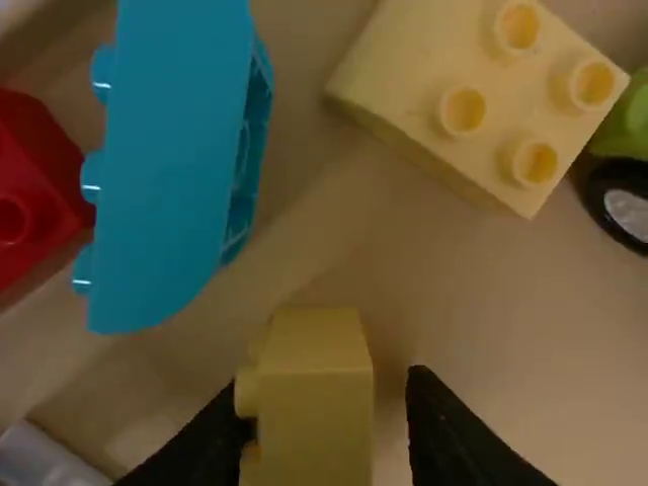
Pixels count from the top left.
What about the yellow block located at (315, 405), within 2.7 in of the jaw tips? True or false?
true
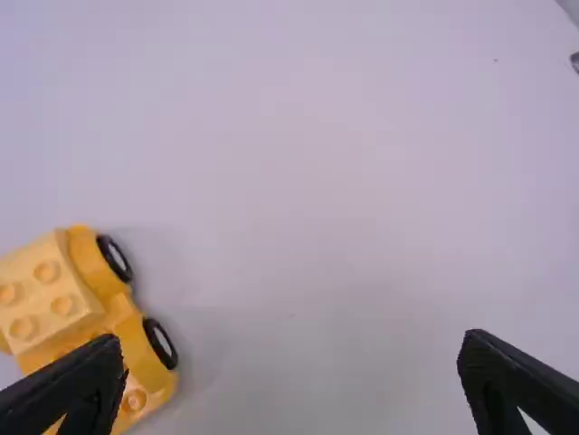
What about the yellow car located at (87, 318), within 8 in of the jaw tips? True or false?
true
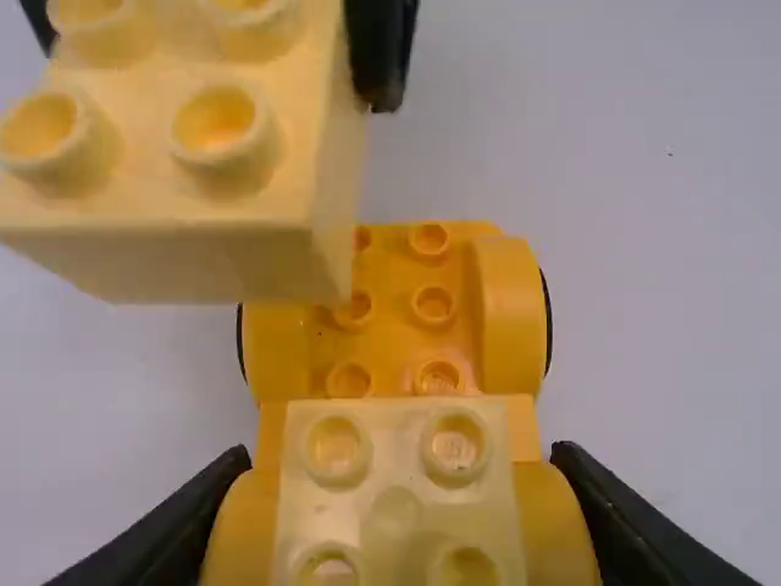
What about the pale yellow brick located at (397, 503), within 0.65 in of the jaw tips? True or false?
false
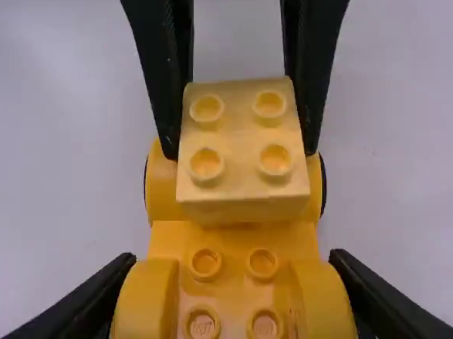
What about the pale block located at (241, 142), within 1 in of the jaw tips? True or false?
false
